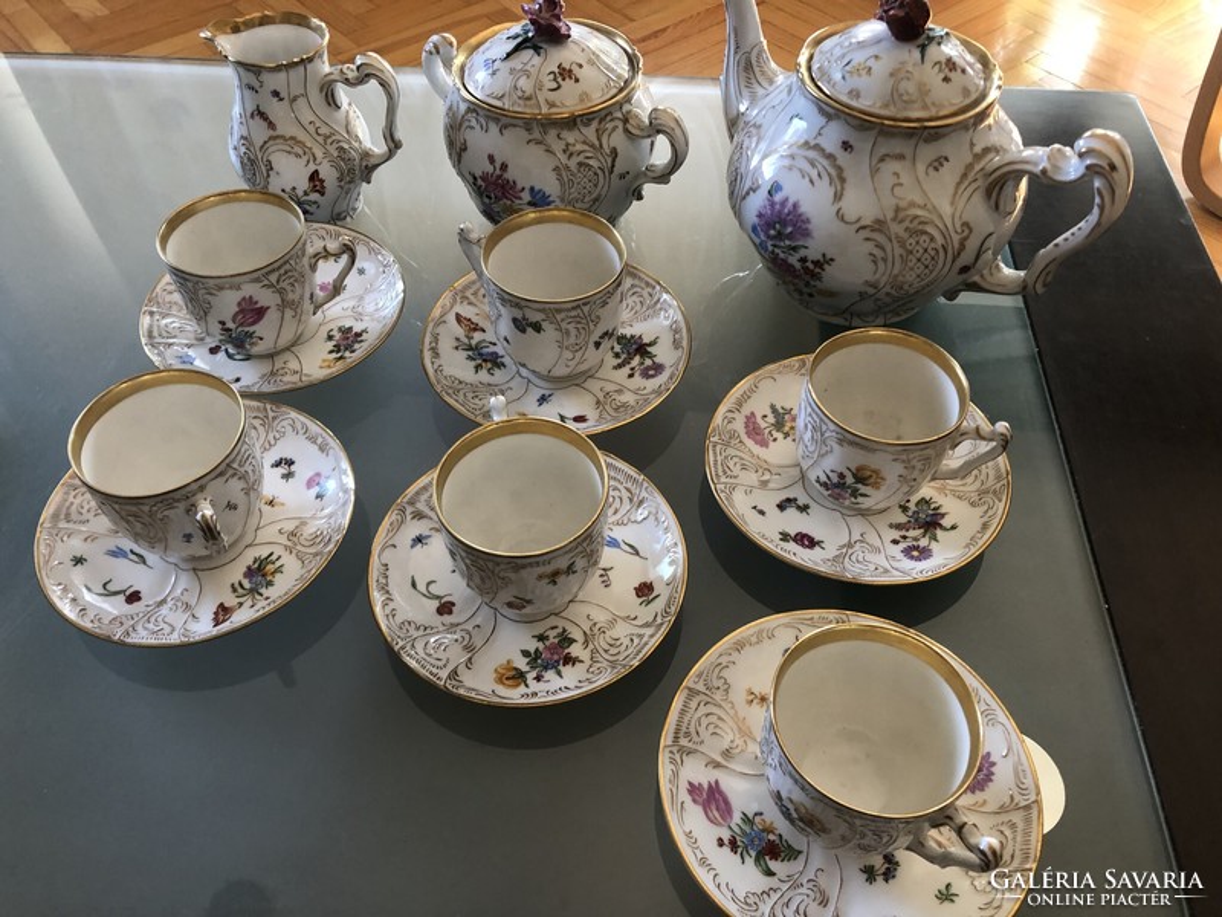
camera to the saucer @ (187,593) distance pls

21.3 inches.

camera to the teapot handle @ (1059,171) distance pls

21.3 inches.

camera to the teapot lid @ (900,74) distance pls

21.4 inches.

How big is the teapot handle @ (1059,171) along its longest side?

3.1 inches.

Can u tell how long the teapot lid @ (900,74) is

3.1 inches.

